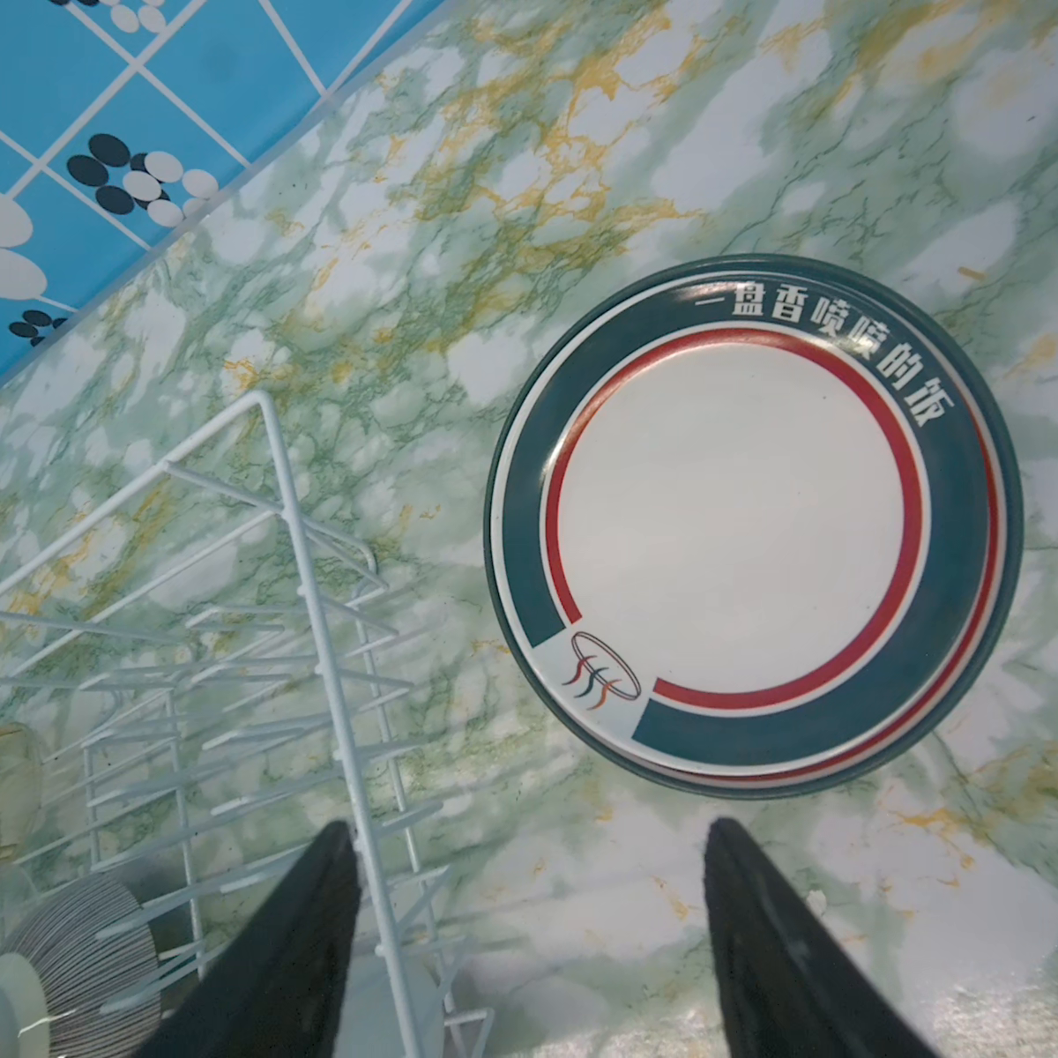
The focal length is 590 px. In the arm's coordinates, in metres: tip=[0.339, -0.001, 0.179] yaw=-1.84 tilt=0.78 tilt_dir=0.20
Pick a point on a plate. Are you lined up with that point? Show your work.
Plate: pixel (753, 490)
Going straight down, the gripper lands at: (677, 736)
Error right in the picture ≈ 0.033 m
Error up in the picture ≈ 0.089 m
Picture right, in the arm's axes = (cos(yaw), sin(yaw)) = (cos(-1.84), sin(-1.84)) = (-0.266, -0.964)
Picture up, in the arm's axes = (-sin(yaw), cos(yaw)) = (0.964, -0.266)
Move = error right · picture right + error up · picture up = 0.033 · (-0.266, -0.964) + 0.089 · (0.964, -0.266) = (0.077, -0.055) m
Goal = tip + move = (0.339, -0.001) + (0.077, -0.055) = (0.416, -0.056) m
Distance to move = √(0.077² + (-0.055)²) = 0.095 m
Lined up (within 0.02 m)? 0.095 ≥ 0.02, so no
